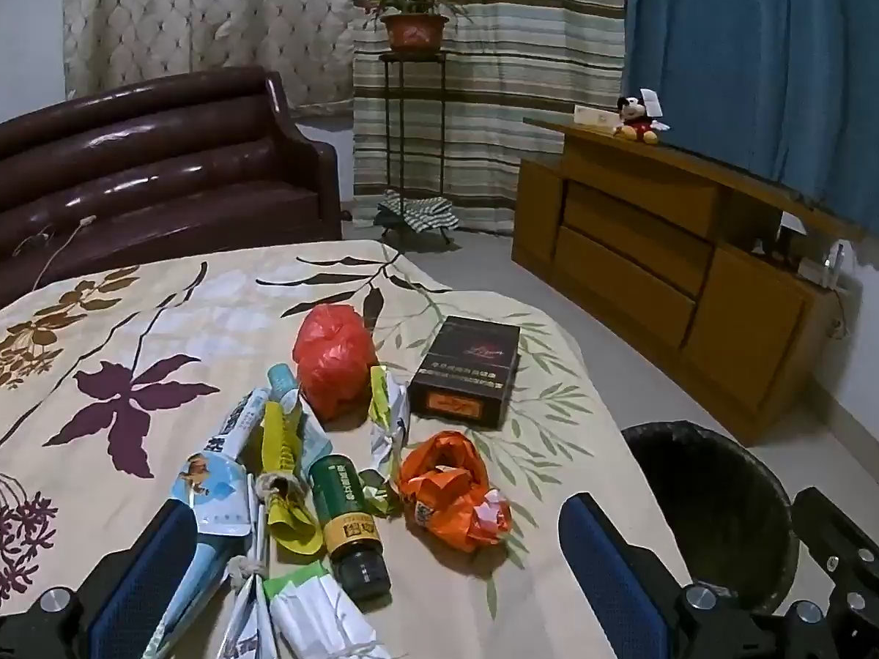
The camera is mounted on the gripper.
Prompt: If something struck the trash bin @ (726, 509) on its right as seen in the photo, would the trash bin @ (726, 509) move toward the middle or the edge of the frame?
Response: the middle

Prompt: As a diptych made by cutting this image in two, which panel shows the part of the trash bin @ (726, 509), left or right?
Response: right

